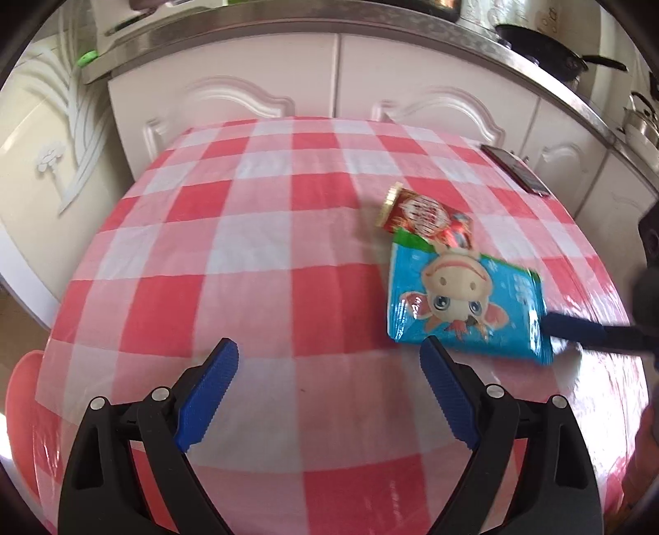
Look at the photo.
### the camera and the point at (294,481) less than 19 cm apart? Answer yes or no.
yes

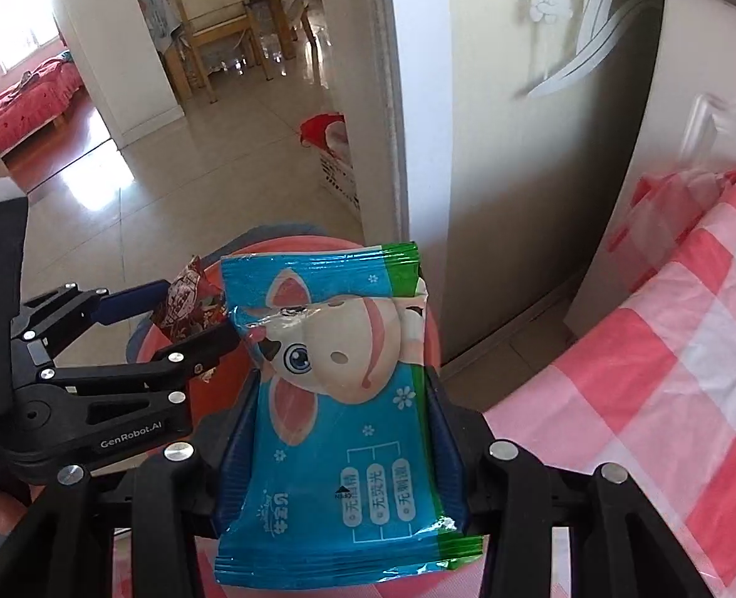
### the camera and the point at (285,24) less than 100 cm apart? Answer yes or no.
no

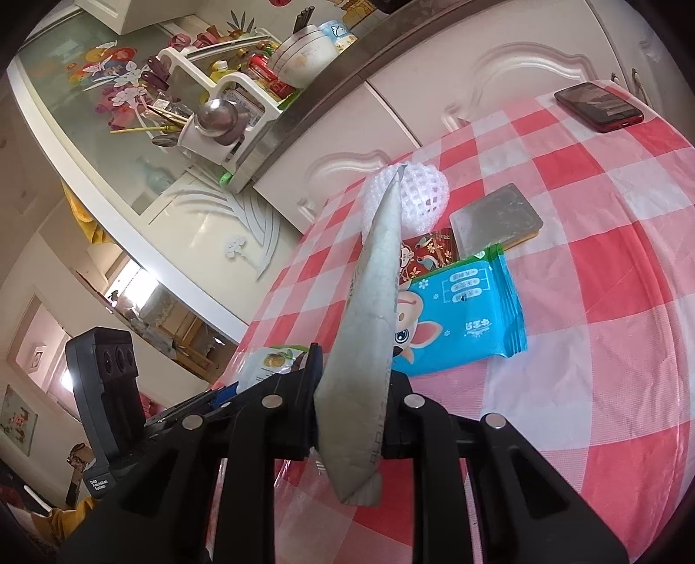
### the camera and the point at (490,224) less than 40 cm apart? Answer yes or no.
yes

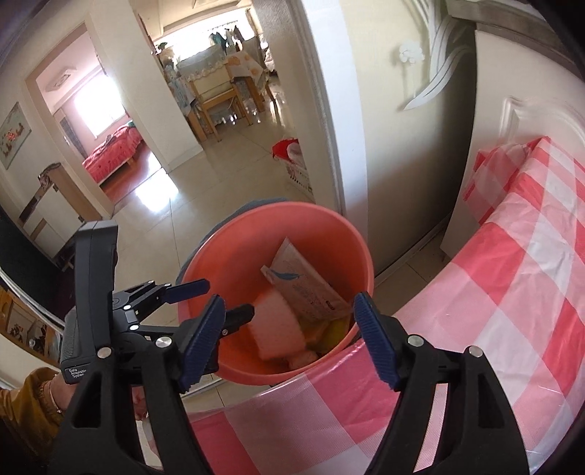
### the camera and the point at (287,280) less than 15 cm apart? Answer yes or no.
no

